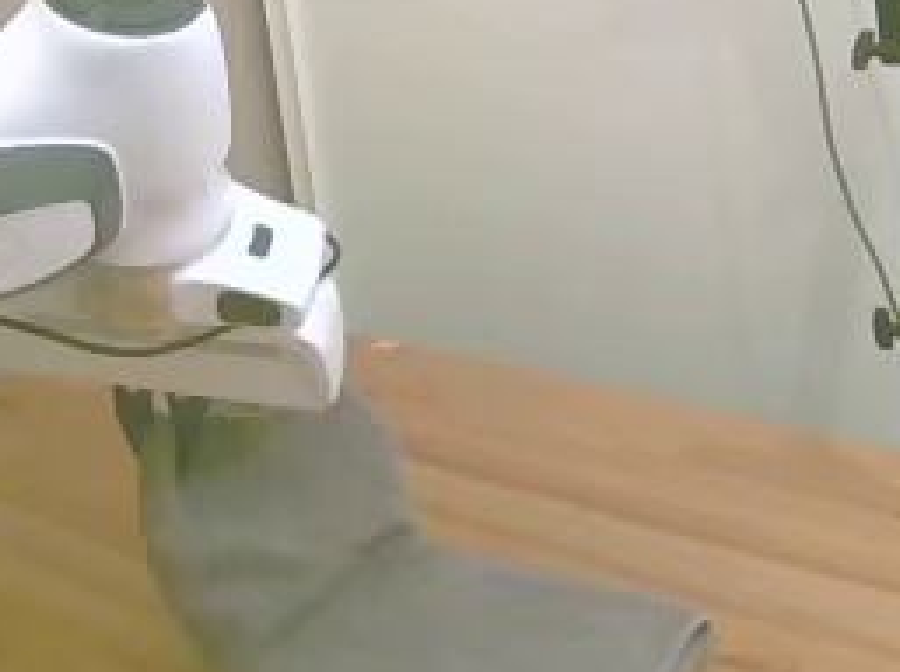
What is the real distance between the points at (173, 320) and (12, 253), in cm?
11.4
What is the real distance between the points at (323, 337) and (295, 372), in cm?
3.3
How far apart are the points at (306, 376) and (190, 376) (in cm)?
6.3
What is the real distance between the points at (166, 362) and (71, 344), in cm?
5.1
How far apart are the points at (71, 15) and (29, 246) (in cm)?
9.8
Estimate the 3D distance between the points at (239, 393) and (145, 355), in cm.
5.4
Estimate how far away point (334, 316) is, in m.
0.715
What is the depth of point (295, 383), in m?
0.721
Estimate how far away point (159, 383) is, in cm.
73.4
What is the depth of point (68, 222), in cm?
57.9
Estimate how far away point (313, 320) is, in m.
0.692
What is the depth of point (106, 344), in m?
0.720
